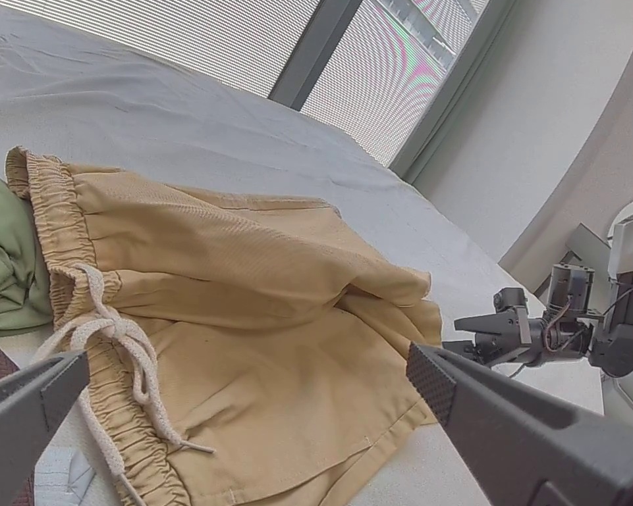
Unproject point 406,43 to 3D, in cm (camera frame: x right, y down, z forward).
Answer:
(52.2, -107.4, 160.3)

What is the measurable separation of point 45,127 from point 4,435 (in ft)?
1.218

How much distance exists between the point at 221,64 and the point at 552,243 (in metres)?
2.474

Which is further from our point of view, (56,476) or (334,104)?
(334,104)

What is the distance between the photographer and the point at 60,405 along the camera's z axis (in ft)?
0.232

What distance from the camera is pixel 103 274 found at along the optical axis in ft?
0.535

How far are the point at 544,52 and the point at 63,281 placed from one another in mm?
2445

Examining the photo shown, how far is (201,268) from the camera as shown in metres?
0.203

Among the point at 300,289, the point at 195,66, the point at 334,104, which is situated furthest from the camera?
the point at 334,104

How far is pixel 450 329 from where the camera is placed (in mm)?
504

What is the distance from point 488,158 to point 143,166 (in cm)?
209.0

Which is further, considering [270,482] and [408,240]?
[408,240]

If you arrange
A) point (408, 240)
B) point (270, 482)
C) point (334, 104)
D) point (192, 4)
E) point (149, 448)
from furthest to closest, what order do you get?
point (334, 104)
point (192, 4)
point (408, 240)
point (270, 482)
point (149, 448)

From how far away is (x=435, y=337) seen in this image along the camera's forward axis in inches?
17.10

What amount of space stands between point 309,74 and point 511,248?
5.089 feet

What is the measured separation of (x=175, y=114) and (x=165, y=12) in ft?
2.294

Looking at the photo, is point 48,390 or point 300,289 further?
point 300,289

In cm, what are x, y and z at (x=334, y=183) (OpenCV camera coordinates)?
(4.4, -15.5, 77.5)

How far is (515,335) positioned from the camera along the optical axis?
393mm

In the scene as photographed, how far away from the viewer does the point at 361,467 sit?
0.237 meters

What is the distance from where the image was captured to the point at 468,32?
183.3 cm

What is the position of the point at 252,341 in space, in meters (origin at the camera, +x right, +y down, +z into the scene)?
(-0.048, 0.070, 0.264)

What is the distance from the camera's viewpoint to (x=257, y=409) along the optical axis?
0.714 feet
